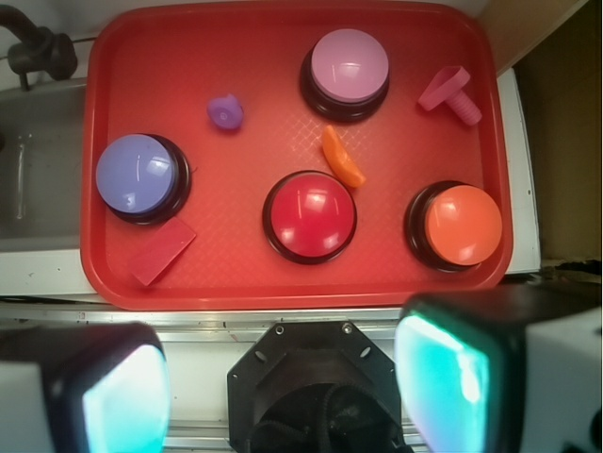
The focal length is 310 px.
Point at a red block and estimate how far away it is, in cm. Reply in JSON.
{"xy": [161, 251], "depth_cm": 29.0}
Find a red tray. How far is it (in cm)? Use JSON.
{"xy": [284, 27], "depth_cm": 31.2}
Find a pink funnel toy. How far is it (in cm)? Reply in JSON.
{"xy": [448, 92], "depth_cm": 27.5}
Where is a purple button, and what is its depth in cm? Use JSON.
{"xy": [140, 176], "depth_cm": 26.7}
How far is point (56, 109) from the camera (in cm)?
31.2
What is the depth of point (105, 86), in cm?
30.0
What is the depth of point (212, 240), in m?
0.295
